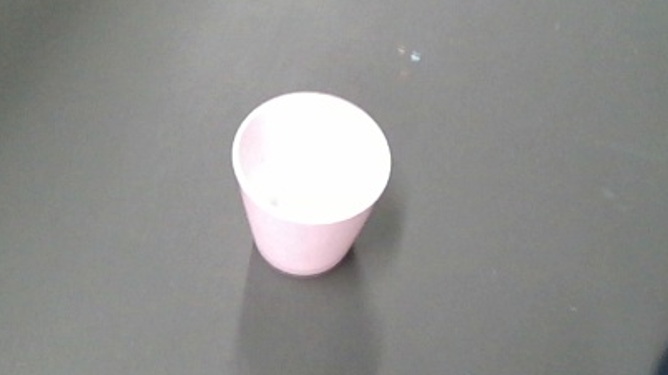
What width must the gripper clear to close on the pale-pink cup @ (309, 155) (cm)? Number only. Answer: 7.5
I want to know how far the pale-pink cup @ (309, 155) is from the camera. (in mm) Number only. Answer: 352
